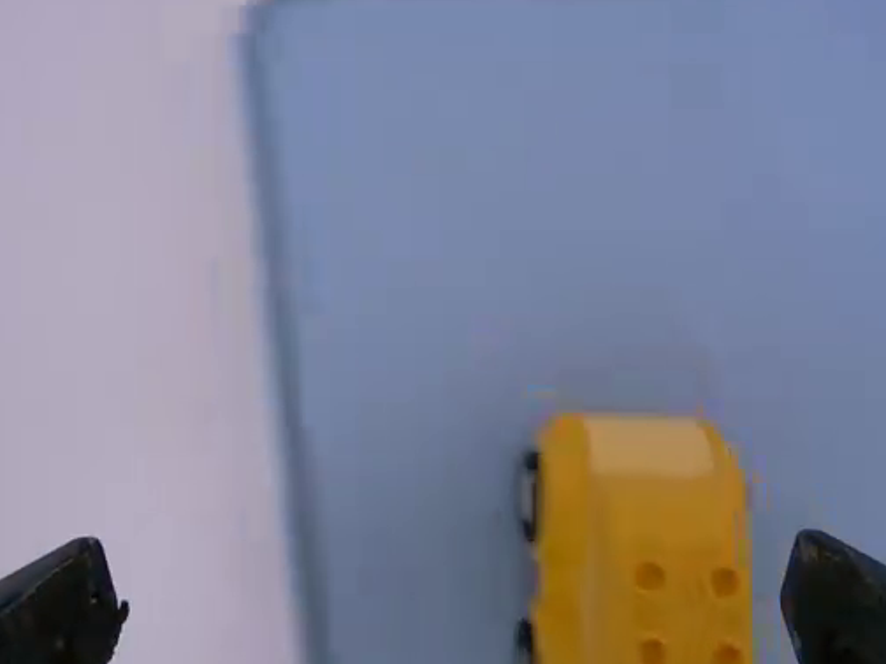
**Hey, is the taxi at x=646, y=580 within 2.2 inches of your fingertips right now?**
No

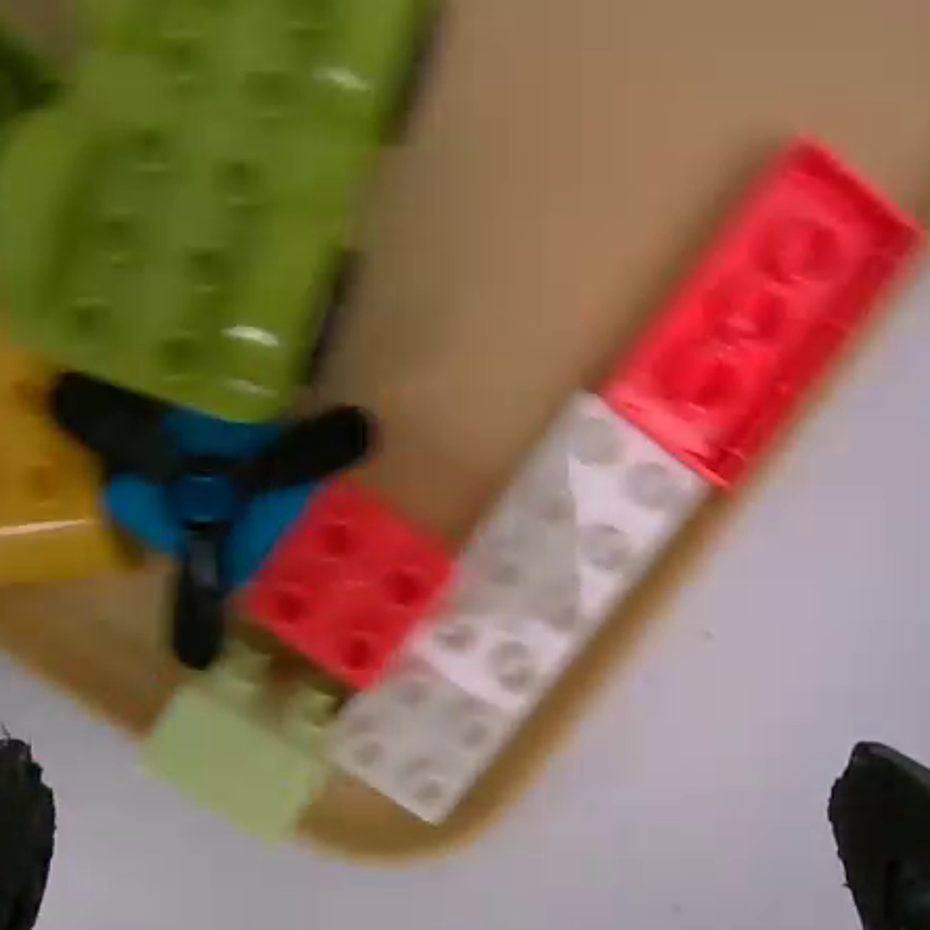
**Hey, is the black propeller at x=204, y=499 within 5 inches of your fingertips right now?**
Yes

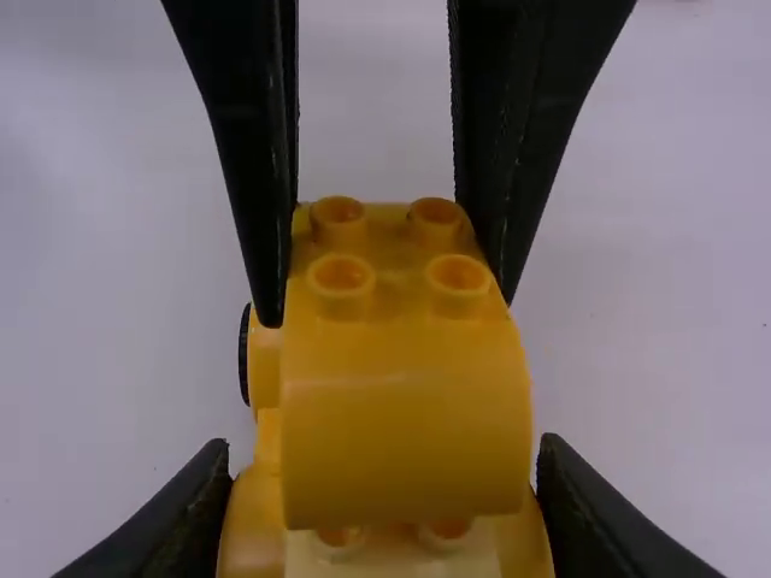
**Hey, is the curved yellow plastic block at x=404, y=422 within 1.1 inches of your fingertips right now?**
No

